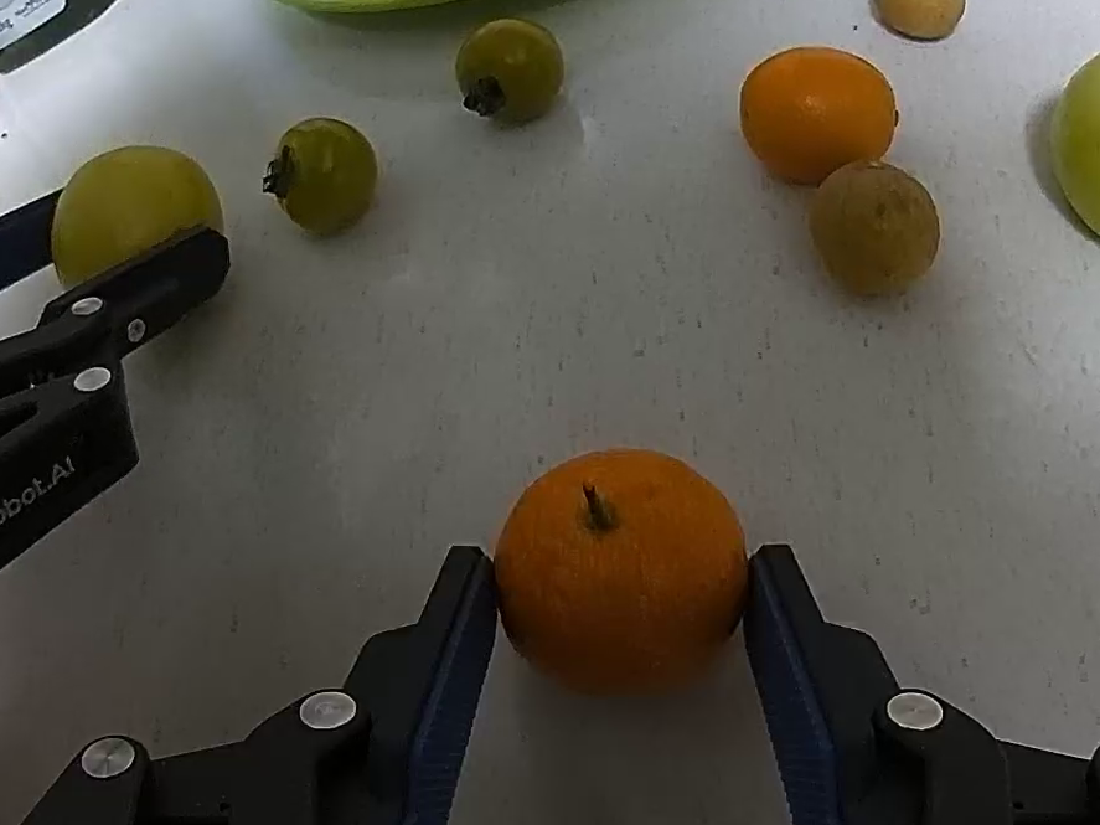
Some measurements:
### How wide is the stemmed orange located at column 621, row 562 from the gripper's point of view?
37 millimeters

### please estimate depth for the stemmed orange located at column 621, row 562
103 millimeters

